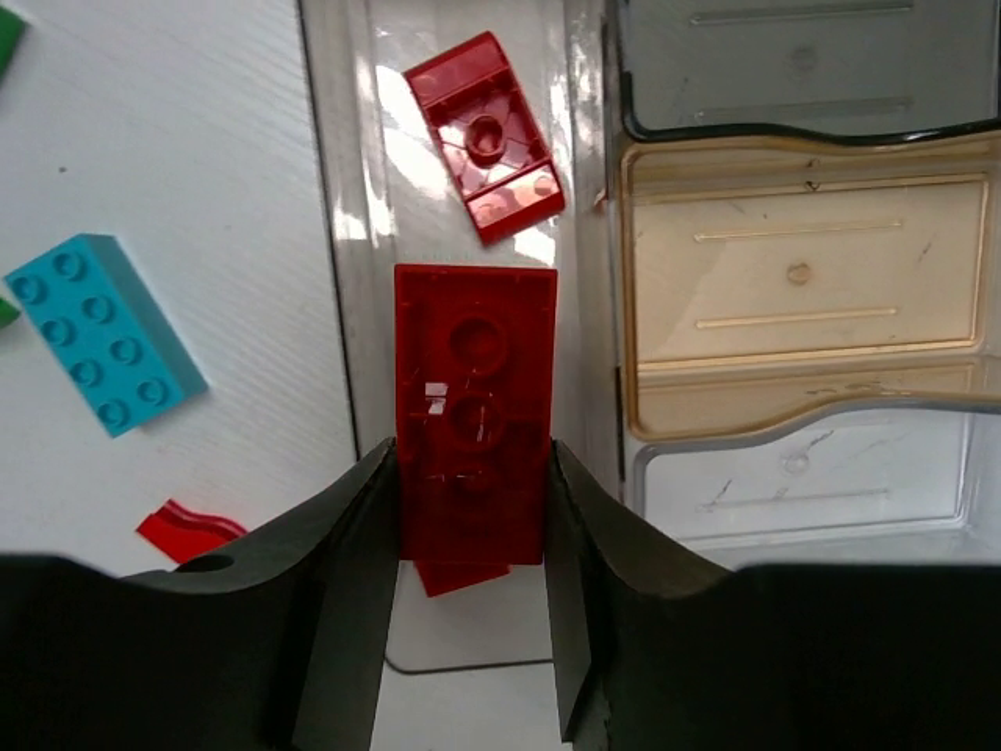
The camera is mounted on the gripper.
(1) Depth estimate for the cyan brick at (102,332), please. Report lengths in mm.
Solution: 204 mm
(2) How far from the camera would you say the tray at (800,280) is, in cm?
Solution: 23 cm
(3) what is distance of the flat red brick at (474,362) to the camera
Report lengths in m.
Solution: 0.12 m
